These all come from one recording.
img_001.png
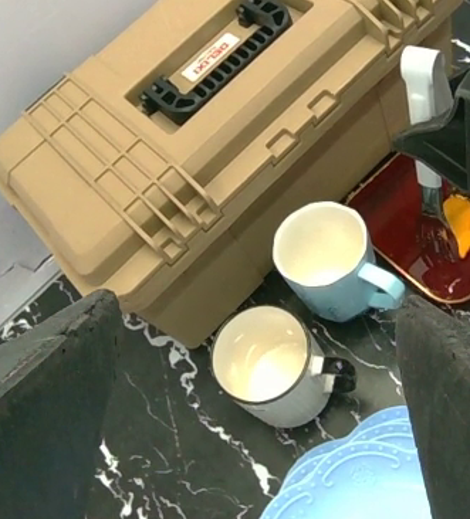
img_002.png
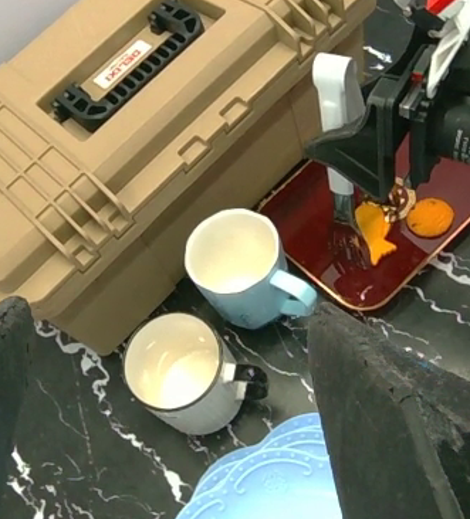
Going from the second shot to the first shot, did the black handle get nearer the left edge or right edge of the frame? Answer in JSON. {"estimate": "right edge"}
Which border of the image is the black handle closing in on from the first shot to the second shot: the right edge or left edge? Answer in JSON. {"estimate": "left edge"}
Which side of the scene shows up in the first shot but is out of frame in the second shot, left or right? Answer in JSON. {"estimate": "left"}
